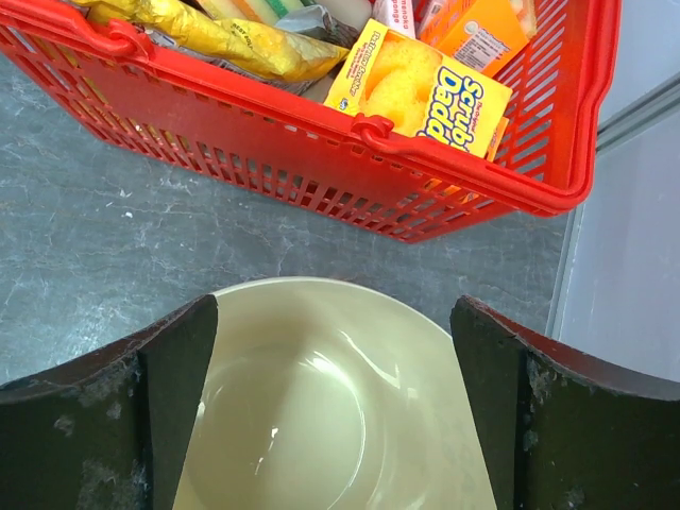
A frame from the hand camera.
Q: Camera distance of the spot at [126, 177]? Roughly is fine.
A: 45 centimetres
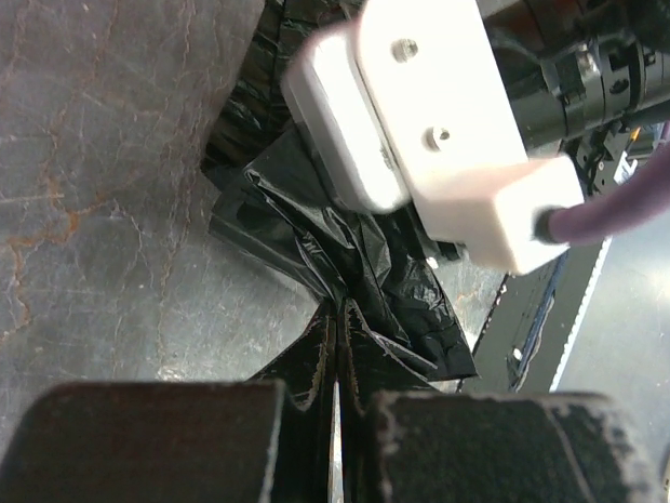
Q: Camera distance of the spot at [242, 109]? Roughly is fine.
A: 24 centimetres
